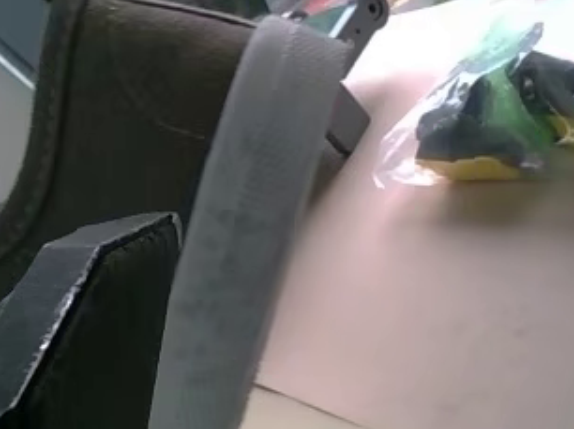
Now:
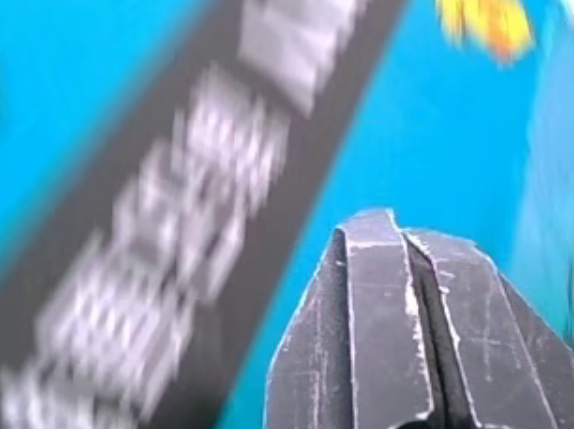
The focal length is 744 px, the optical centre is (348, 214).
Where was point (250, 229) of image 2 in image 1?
out of view
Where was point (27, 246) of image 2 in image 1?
out of view
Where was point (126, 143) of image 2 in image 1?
out of view
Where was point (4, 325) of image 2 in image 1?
out of view
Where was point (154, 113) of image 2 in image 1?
out of view
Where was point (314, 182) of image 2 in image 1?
out of view
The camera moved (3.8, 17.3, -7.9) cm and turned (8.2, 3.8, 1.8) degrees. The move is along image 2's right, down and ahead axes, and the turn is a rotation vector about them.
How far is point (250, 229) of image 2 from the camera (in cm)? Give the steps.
Match in image 1: out of view, so can't triangulate
Depth ≈ 12.8 cm
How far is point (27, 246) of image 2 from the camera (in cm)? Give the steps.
Match in image 1: out of view, so can't triangulate
Depth ≈ 10.7 cm
